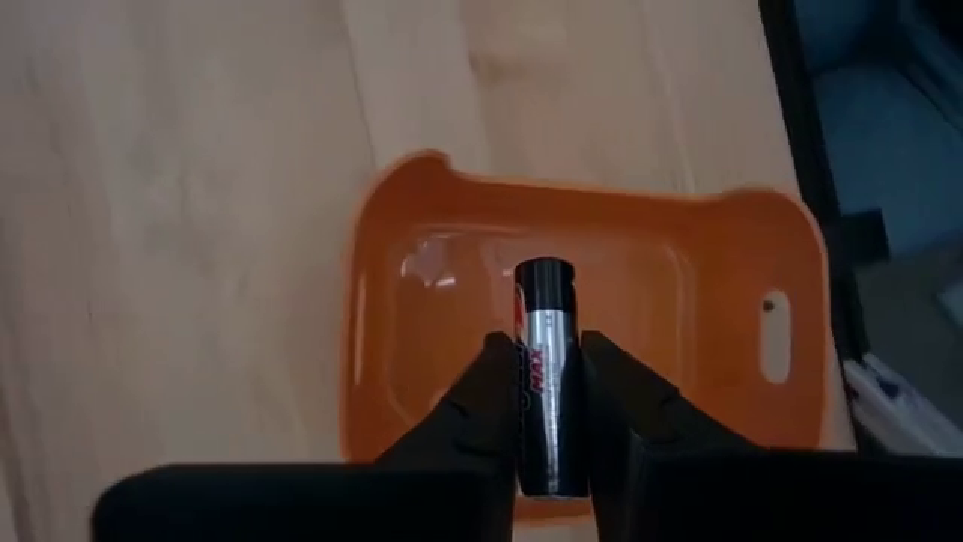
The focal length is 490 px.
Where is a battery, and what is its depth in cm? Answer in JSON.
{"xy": [549, 456], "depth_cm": 8.2}
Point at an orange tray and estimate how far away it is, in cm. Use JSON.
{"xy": [683, 261], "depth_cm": 20.4}
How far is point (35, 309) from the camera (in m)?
0.160
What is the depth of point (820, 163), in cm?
23.7
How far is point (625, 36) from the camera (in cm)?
21.6
